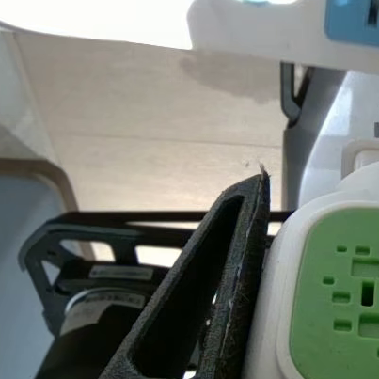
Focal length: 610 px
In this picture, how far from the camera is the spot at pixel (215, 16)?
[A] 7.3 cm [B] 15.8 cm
B
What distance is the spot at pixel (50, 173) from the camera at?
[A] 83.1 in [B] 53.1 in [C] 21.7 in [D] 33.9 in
B
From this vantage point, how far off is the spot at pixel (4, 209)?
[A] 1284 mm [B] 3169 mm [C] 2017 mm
A
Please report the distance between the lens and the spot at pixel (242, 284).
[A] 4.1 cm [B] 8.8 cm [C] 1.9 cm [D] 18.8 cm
B
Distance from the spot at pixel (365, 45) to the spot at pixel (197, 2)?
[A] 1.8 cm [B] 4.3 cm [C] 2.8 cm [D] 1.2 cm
B
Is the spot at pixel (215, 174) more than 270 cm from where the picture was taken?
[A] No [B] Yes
A
